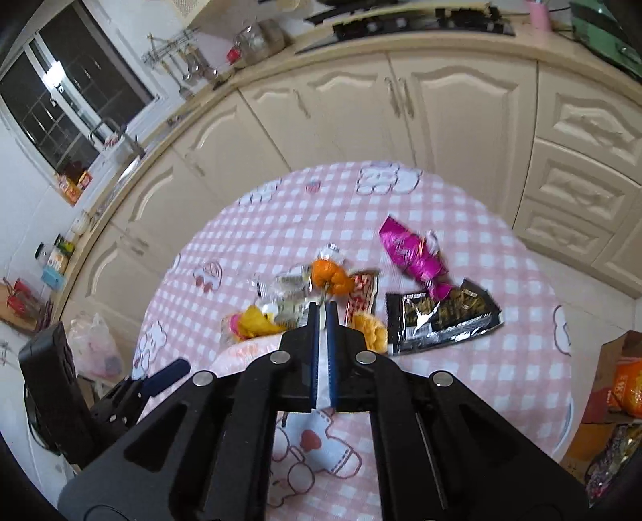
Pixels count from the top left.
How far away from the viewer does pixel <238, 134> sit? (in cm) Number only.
110.2

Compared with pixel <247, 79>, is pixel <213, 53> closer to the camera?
Nope

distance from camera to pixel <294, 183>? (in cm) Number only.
35.9

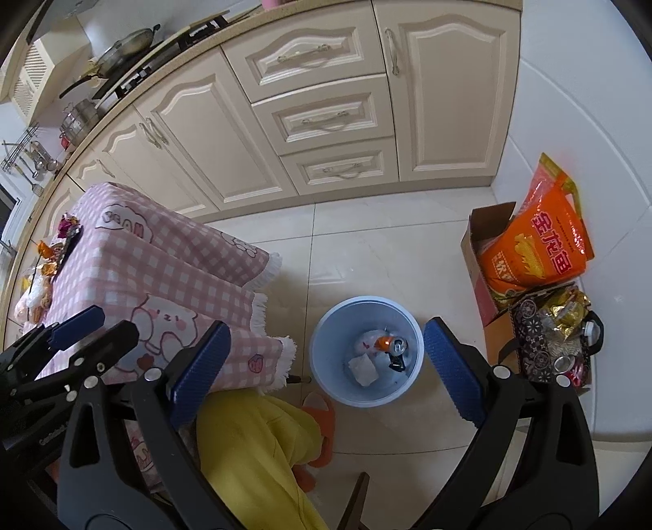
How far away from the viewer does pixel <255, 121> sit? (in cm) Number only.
69.7

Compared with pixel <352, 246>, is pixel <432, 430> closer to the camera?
Yep

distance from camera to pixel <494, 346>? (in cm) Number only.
53.9

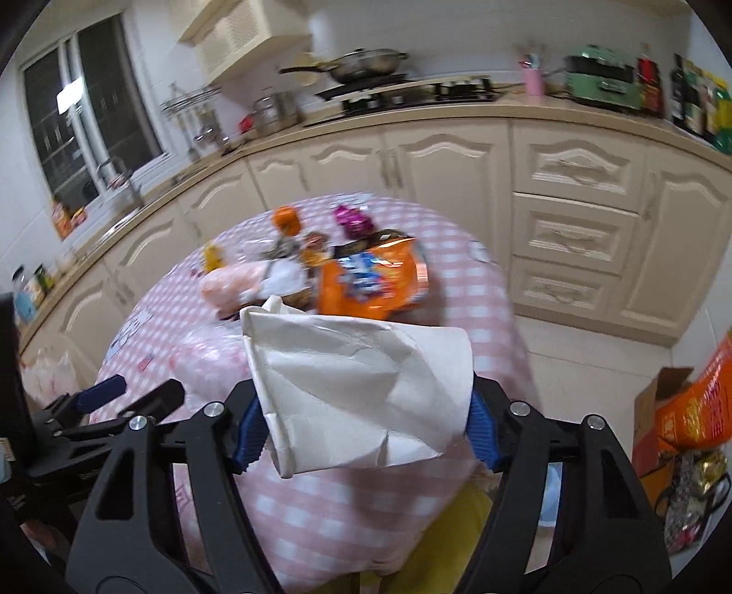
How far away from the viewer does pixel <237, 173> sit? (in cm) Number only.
124.1

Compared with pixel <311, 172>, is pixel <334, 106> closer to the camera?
Nope

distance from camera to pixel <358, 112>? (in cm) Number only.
92.5

